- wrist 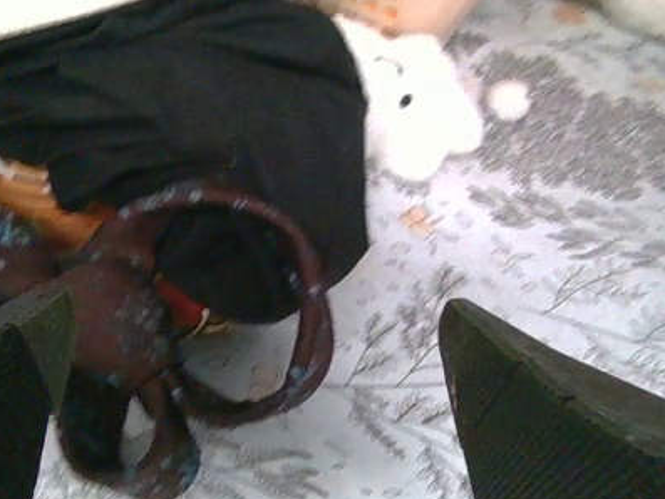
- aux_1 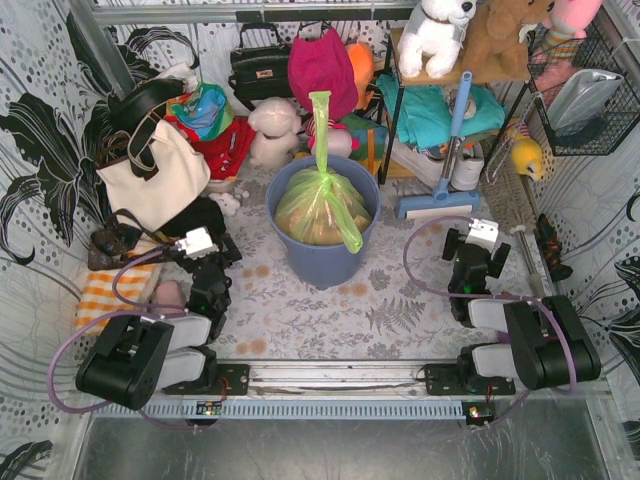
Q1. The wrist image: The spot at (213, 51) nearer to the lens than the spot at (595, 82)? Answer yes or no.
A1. yes

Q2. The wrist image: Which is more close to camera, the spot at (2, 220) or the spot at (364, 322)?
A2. spot at (2, 220)

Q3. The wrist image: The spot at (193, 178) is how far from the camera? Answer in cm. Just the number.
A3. 21.3

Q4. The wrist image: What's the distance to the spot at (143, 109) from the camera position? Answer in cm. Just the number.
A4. 20.5

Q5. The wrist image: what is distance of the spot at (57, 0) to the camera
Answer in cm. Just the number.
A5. 20.8

